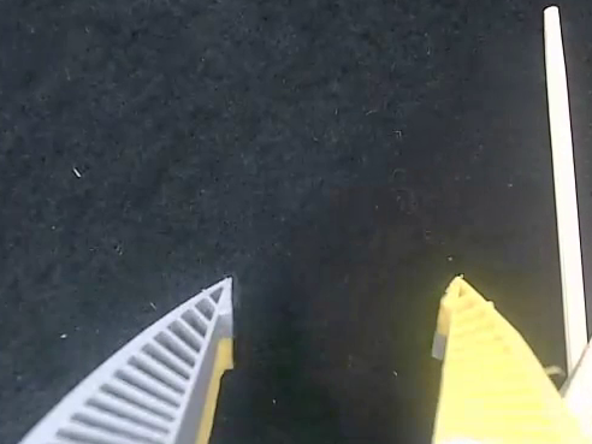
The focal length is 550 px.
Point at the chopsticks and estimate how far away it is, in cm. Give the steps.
Pixel: (564, 176)
Endpoints: (552, 6), (578, 362)
Apparent size = sqrt((578 - 552)^2 + (362 - 6)^2) = 357 px
Real size ≈ 11.8 cm
Distance = focal length * real size / apparent size = 550 * 11.8 / 357 = 18.2 cm
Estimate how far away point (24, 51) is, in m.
0.153
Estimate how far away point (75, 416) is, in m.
0.085
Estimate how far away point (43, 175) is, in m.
0.147
